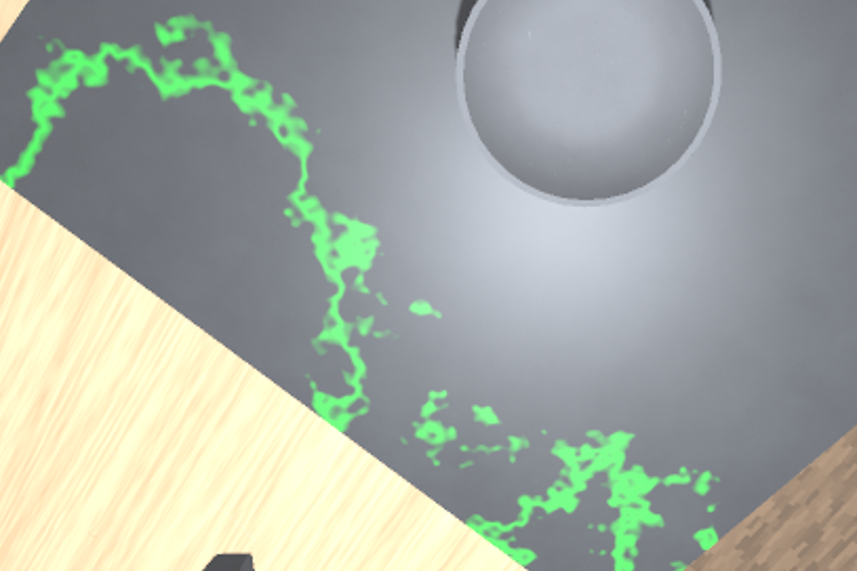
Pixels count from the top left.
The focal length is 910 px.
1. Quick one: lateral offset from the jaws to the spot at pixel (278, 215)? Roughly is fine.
For the spot at pixel (278, 215): 14 cm left.
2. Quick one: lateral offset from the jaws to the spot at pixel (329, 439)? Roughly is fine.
For the spot at pixel (329, 439): 12 cm left.
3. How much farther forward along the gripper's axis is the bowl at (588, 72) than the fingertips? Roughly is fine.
About 31 cm along the axis.
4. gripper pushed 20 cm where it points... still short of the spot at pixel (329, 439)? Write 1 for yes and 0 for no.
1
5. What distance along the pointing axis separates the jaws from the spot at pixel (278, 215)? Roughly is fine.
The spot at pixel (278, 215): 31 cm.
